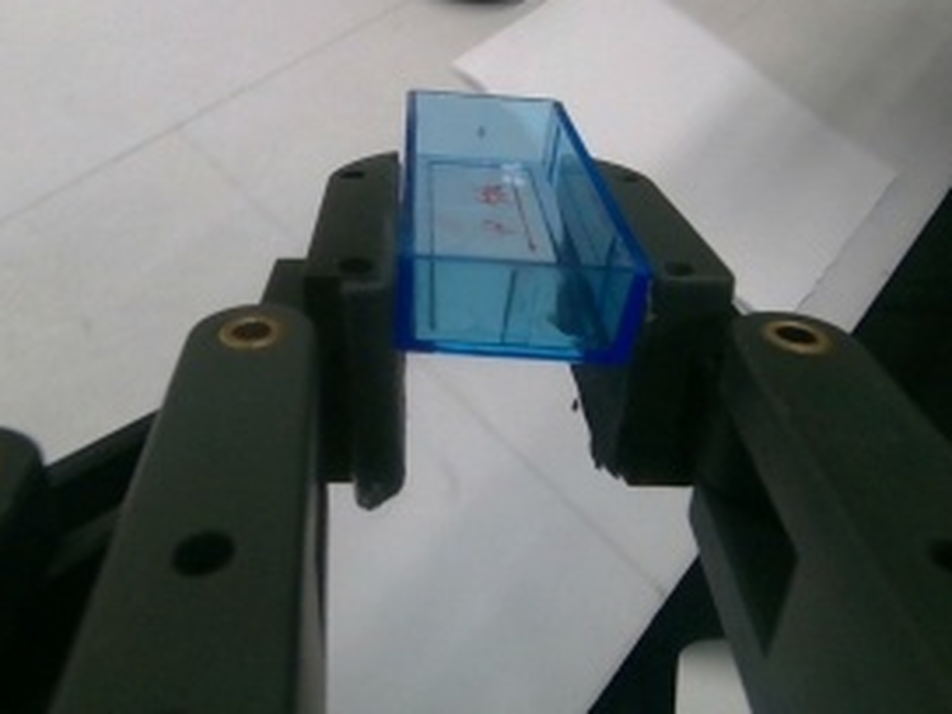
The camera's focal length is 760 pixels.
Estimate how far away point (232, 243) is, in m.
0.225
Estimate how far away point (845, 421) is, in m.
0.065
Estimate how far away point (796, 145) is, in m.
0.293
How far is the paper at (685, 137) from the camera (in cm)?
28.5
